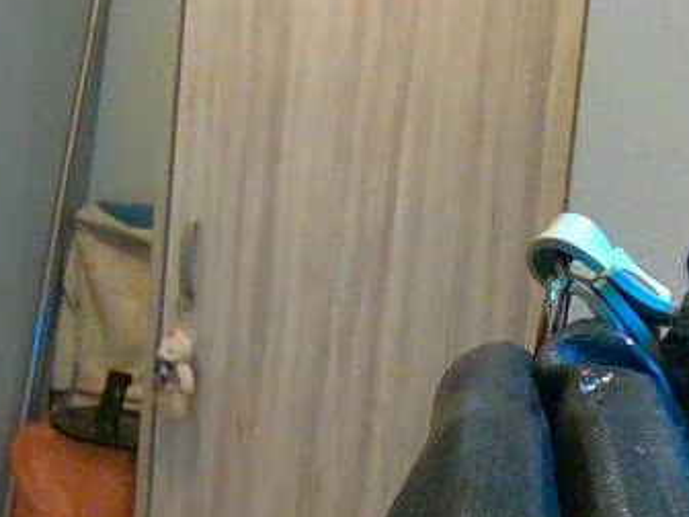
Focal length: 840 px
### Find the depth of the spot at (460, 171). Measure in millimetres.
976 millimetres

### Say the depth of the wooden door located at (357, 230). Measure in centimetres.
102.4 centimetres

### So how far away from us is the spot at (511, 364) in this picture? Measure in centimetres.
9.3 centimetres

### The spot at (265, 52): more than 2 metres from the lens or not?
no

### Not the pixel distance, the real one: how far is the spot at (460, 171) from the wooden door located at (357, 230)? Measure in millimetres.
144 millimetres

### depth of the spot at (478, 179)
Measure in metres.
0.966 metres

